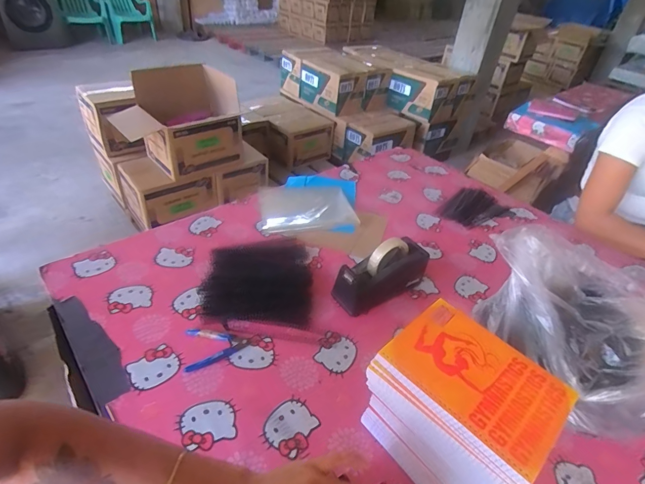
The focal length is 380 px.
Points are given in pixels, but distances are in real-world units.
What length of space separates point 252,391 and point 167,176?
179.3 centimetres

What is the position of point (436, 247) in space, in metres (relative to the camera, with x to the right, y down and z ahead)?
(0.304, 0.014, 1.009)

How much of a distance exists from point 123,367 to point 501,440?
58.6 centimetres

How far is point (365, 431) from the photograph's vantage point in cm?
59.7

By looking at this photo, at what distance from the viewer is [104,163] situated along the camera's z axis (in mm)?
2361

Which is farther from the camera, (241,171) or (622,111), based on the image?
(241,171)

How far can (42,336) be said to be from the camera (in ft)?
5.787

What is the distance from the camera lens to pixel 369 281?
30.31 inches

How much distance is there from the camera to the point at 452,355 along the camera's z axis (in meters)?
0.485

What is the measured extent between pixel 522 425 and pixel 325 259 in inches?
22.47

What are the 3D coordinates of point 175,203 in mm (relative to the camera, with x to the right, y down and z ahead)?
(-852, -221, 2190)

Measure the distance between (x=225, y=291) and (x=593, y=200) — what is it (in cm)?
98.2

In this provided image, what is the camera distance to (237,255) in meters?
0.883

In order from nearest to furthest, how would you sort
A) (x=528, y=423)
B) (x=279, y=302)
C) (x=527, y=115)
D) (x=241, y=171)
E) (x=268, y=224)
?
(x=528, y=423), (x=279, y=302), (x=268, y=224), (x=527, y=115), (x=241, y=171)

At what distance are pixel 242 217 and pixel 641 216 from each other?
3.613ft

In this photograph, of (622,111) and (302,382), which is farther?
(622,111)

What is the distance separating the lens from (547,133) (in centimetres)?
204.9

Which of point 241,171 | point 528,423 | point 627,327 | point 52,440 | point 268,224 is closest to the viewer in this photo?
point 52,440

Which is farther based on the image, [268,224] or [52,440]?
[268,224]

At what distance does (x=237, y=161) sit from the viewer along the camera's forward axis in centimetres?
231.8

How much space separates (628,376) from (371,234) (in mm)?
597

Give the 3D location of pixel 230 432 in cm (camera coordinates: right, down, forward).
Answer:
(-14.1, 29.1, 57.9)

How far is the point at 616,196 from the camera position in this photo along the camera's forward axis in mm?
1003
